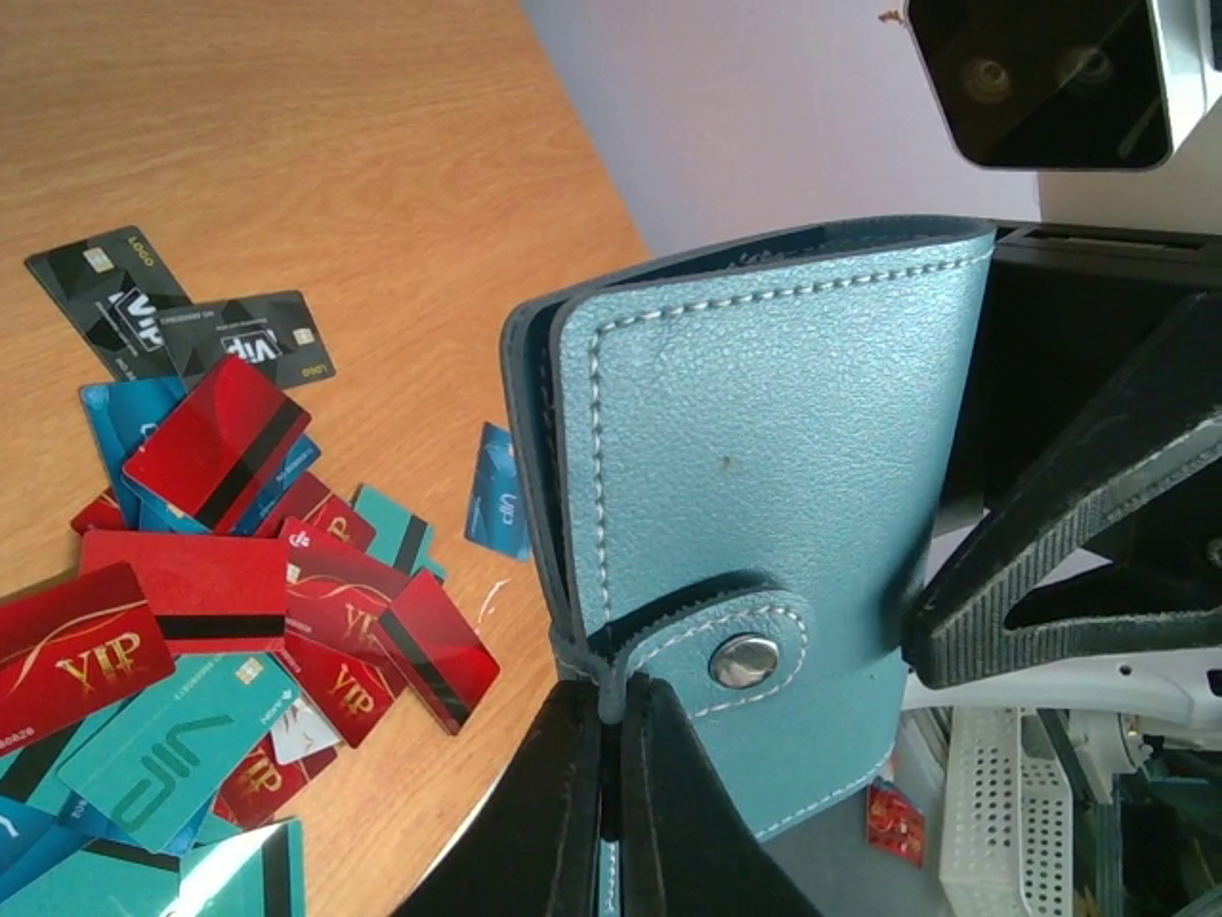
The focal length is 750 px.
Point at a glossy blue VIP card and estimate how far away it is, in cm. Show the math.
Location: (172, 746)
Opposite edges: (140, 695), (226, 774)
Size in pixels = √((226 - 140)² + (774 - 695)²) = 117 px
True size ≈ 5.2 cm
Depth = focal length · true size / size in pixels = 750 · 5.2 / 117 = 33.3 cm
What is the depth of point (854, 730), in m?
0.132
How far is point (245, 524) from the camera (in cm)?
36.5
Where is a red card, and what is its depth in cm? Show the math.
Location: (83, 644)
Opposite edges: (37, 594), (89, 711)
Size in pixels = √((89 - 37)² + (711 - 594)²) = 128 px
True size ≈ 5.2 cm
Depth = focal length · true size / size in pixels = 750 · 5.2 / 128 = 30.5 cm
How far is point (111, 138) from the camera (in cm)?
37.2
